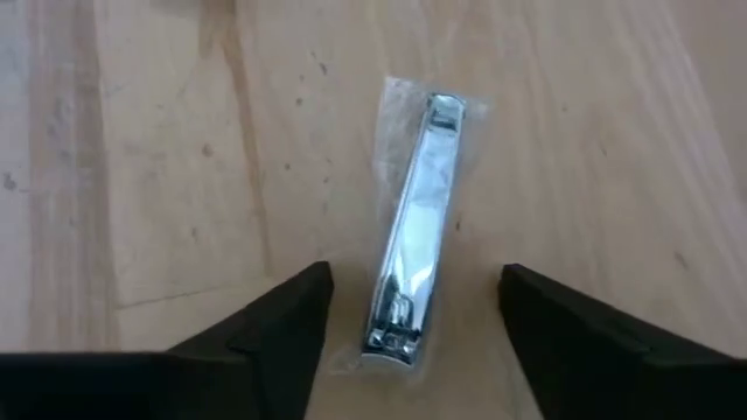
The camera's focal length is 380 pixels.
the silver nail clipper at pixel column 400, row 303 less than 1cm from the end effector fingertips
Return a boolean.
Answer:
False
